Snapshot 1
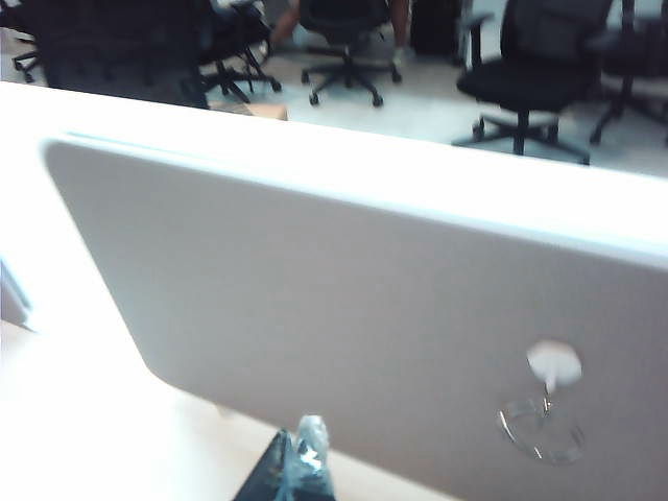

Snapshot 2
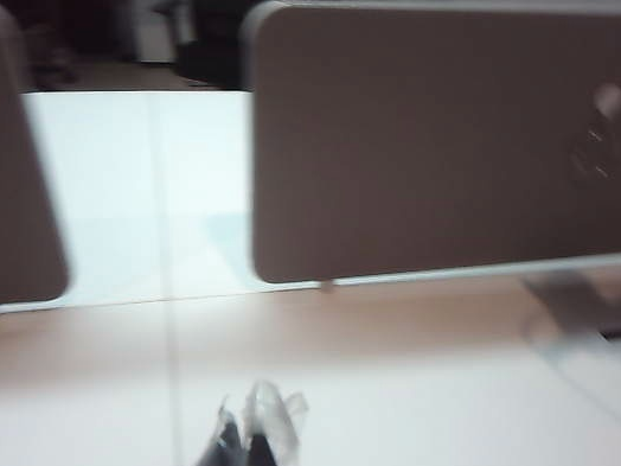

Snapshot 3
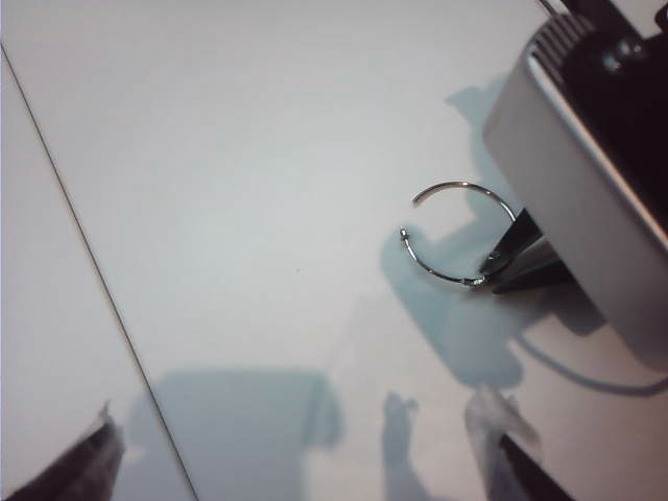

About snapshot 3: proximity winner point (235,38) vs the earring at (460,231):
the earring at (460,231)
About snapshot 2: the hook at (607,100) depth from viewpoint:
62 cm
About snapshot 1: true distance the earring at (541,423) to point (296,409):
23 cm
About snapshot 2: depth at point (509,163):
63 cm
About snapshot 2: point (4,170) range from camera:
49 cm
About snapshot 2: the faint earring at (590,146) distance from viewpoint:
65 cm
